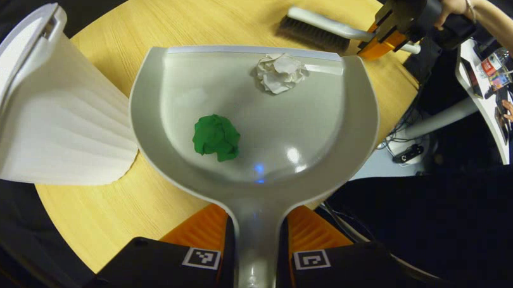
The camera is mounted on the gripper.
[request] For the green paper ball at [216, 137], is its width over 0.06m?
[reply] No
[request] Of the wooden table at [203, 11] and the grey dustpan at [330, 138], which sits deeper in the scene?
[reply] wooden table
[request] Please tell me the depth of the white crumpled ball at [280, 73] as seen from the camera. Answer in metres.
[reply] 0.163
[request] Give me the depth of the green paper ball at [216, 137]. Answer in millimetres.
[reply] 151
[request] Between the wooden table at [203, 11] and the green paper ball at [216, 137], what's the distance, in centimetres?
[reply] 32.6
